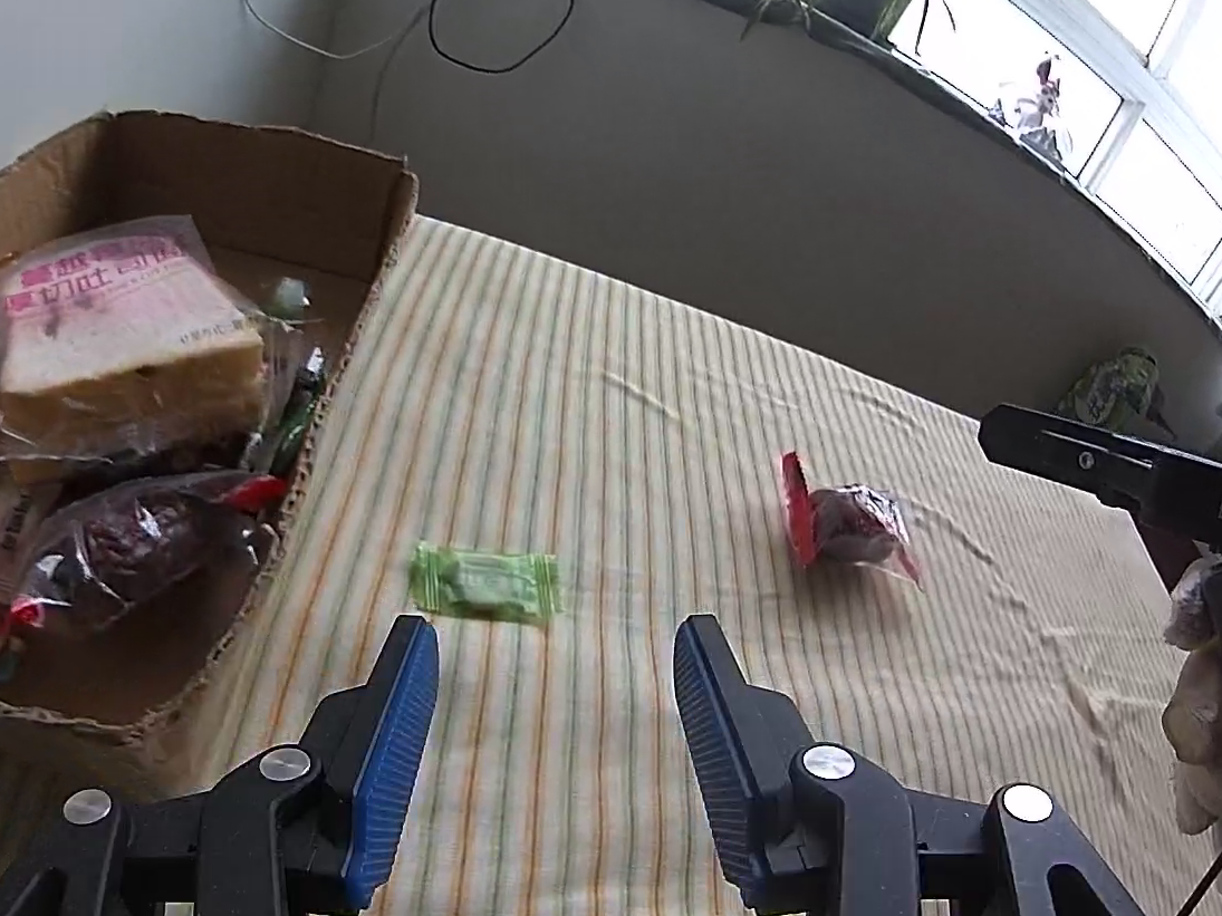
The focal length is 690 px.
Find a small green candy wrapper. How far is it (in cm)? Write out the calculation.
Location: (487, 582)
Endpoints: (408, 576), (560, 592)
Size in the image = √((560 − 408)² + (592 − 576)²) = 153 px
Real size ≈ 5.1 cm
Depth = focal length × real size / size in the image = 690 × 5.1 / 153 = 23.0 cm
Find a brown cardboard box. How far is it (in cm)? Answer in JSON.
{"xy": [336, 195], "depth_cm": 28.1}
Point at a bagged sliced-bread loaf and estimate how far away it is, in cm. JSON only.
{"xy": [118, 340], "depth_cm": 15.3}
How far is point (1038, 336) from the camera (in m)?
0.786
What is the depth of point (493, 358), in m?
0.301
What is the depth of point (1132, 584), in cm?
37.2
